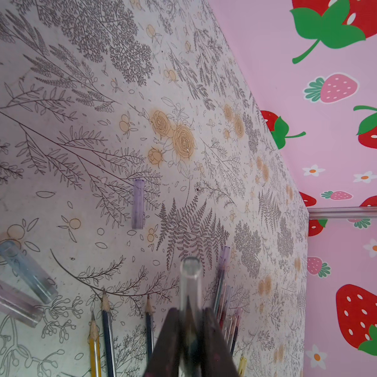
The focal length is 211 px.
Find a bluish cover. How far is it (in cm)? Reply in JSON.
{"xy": [27, 274], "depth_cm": 13.8}
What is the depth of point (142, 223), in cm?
20.2
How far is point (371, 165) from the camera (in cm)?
57.7
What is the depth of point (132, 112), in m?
0.210
